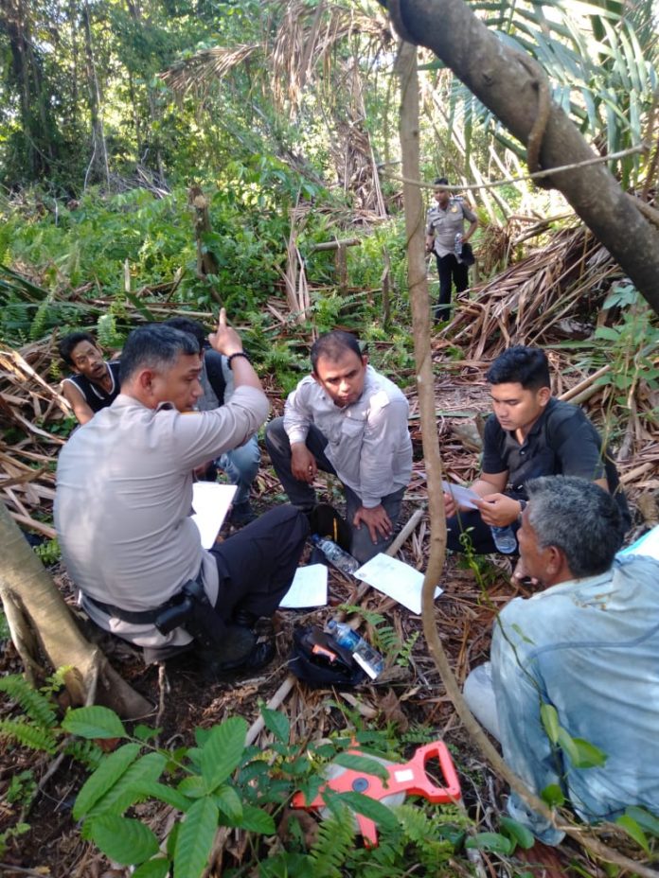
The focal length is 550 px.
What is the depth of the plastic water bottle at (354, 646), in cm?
257.6
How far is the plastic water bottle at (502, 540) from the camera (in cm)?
309.2
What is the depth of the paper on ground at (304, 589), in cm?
315.2
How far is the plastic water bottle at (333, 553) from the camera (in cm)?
346.1
